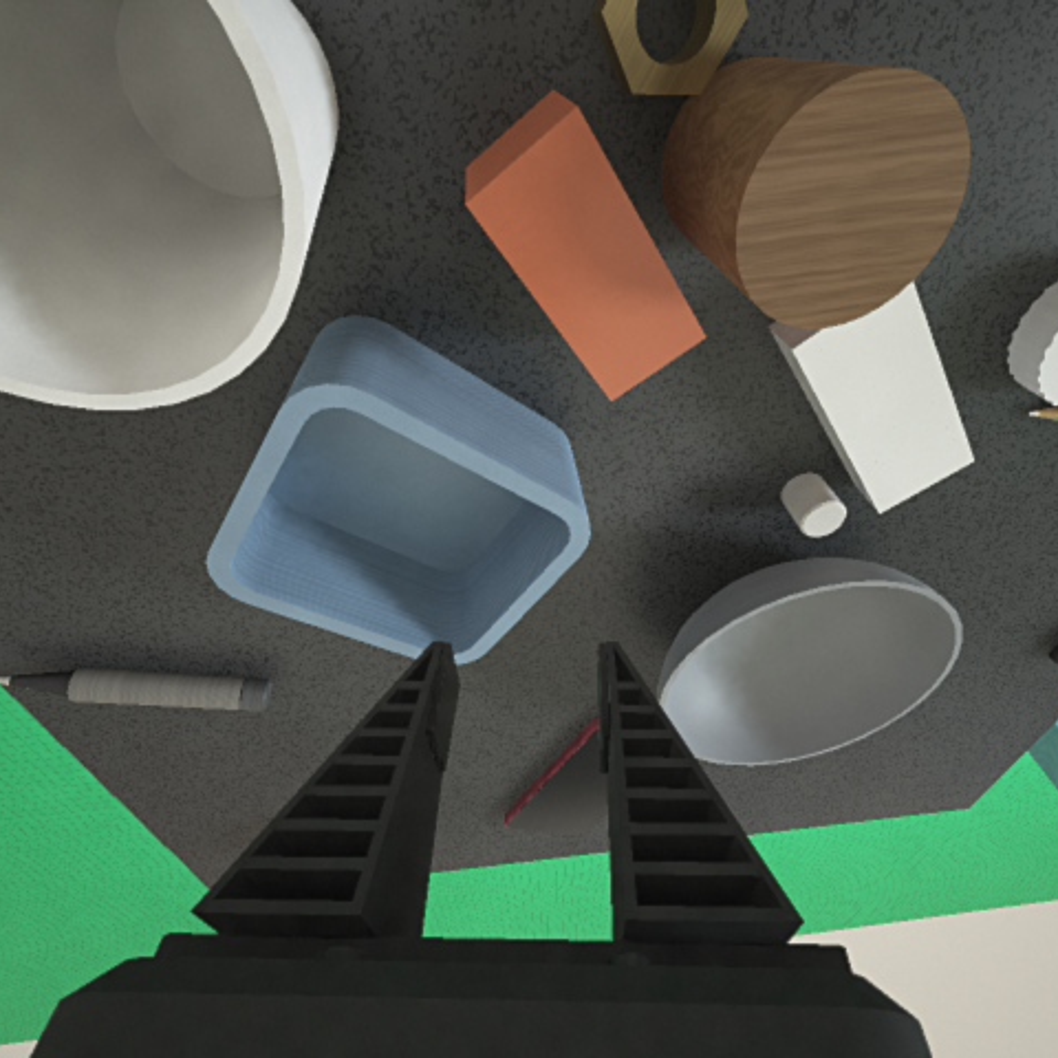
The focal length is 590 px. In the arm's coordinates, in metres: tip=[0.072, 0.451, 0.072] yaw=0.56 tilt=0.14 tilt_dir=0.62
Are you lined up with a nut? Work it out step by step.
Nut: pixel (691, 58)
Spot straight below the gripper: (509, 470)
Offset right in the picture ≈ 0.056 m
Offset up in the picture ≈ 0.098 m
Picture right, in the arm's axes = (cos(yaw), sin(yaw)) = (cos(0.56), sin(0.56)) = (0.847, 0.531)
Picture up, in the arm's axes = (-sin(yaw), cos(yaw)) = (-0.531, 0.847)
Move = offset right × picture right + offset up × picture up = 0.056 × (0.847, 0.531) + 0.098 × (-0.531, 0.847) = (-0.005, 0.113) m
Goal = tip + move = (0.072, 0.451) + (-0.005, 0.113) = (0.067, 0.564) m
Distance to move = √((-0.005)² + 0.113²) = 0.113 m
Lined up (within 0.02 m)? 0.113 ≥ 0.02, so no
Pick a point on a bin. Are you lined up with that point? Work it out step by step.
Bin: pixel (400, 505)
Spot straight below the gripper: (509, 470)
Offset right in the picture ≈ -0.047 m
Offset up in the picture ≈ -0.046 m
Picture right, in the arm's axes = (cos(yaw), sin(yaw)) = (cos(0.56), sin(0.56)) = (0.847, 0.531)
Picture up, in the arm's axes = (-sin(yaw), cos(yaw)) = (-0.531, 0.847)
Move = offset right × picture right + offset up × picture up = -0.047 × (0.847, 0.531) + (-0.046) × (-0.531, 0.847) = (-0.015, -0.064) m
Goal = tip + move = (0.072, 0.451) + (-0.015, -0.064) = (0.057, 0.387) m
Distance to move = √((-0.015)² + (-0.064)²) = 0.066 m
Lined up (within 0.02 m)? 0.066 ≥ 0.02, so no
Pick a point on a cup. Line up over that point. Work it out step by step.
Cup: pixel (84, 188)
Spot straight below the gripper: (509, 470)
Offset right in the picture ≈ -0.090 m
Offset up in the picture ≈ 0.080 m
Picture right, in the arm's axes = (cos(yaw), sin(yaw)) = (cos(0.56), sin(0.56)) = (0.847, 0.531)
Picture up, in the arm's axes = (-sin(yaw), cos(yaw)) = (-0.531, 0.847)
Move = offset right × picture right + offset up × picture up = -0.090 × (0.847, 0.531) + 0.080 × (-0.531, 0.847) = (-0.119, 0.020) m
Goal = tip + move = (0.072, 0.451) + (-0.119, 0.020) = (-0.047, 0.471) m
Distance to move = √((-0.119)² + 0.020²) = 0.121 m
Lined up to begin with (within 0.02 m)? 0.121 ≥ 0.02, so no
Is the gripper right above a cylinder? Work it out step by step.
Cylinder: pixel (816, 181)
Spot straight below the gripper: (509, 470)
Offset right in the picture ≈ 0.072 m
Offset up in the picture ≈ 0.079 m
Picture right, in the arm's axes = (cos(yaw), sin(yaw)) = (cos(0.56), sin(0.56)) = (0.847, 0.531)
Picture up, in the arm's axes = (-sin(yaw), cos(yaw)) = (-0.531, 0.847)
Move = offset right × picture right + offset up × picture up = 0.072 × (0.847, 0.531) + 0.079 × (-0.531, 0.847) = (0.019, 0.105) m
Goal = tip + move = (0.072, 0.451) + (0.019, 0.105) = (0.091, 0.556) m
Distance to move = √(0.019² + 0.105²) = 0.107 m
Lined up (within 0.02 m)? 0.107 ≥ 0.02, so no
